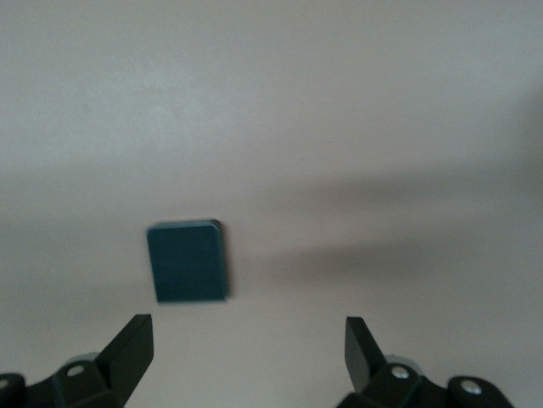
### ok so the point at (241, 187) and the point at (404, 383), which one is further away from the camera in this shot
the point at (241, 187)

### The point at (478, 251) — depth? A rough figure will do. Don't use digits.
thirteen inches

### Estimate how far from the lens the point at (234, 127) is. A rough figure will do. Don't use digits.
twelve inches

